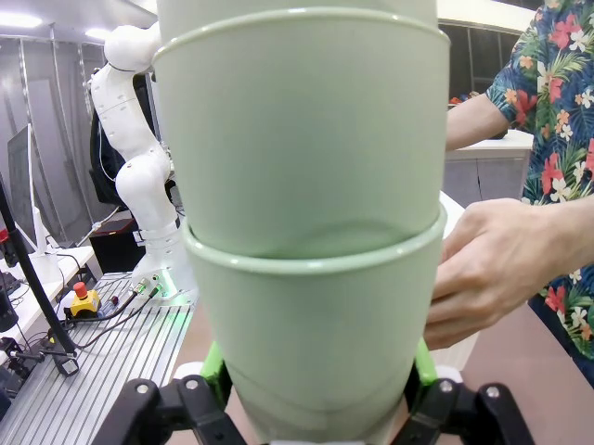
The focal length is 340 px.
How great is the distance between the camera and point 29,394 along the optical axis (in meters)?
0.545

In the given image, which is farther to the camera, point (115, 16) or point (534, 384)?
point (115, 16)

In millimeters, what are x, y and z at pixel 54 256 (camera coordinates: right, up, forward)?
(-755, -68, 839)

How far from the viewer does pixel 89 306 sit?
0.808 m

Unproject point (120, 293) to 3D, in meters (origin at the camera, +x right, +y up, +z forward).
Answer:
(-0.555, -0.184, 0.928)

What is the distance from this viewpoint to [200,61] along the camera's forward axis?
5.3cm

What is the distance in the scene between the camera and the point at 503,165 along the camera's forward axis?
3.018 meters

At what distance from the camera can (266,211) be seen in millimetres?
62

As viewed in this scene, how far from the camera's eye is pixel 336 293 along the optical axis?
0.067m

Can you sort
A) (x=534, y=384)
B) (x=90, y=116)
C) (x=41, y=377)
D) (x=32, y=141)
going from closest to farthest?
(x=534, y=384) < (x=41, y=377) < (x=32, y=141) < (x=90, y=116)

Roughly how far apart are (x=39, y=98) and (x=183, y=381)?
4.044 meters

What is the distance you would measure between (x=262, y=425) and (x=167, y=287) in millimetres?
834

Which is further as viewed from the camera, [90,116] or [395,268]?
[90,116]

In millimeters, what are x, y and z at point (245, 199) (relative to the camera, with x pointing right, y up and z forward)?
(-10, 7, 62)

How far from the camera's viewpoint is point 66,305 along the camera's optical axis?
2.825 ft

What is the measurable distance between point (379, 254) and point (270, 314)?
1.05 inches

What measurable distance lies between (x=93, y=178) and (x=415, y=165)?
10.301 ft

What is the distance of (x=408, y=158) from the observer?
0.202 ft

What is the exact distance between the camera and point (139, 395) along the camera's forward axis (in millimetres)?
82

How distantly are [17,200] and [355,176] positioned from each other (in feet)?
3.788

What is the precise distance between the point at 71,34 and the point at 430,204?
15.556 feet

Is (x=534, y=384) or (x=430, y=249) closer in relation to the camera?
(x=430, y=249)

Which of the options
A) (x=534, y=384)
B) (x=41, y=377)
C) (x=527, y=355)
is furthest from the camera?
(x=41, y=377)
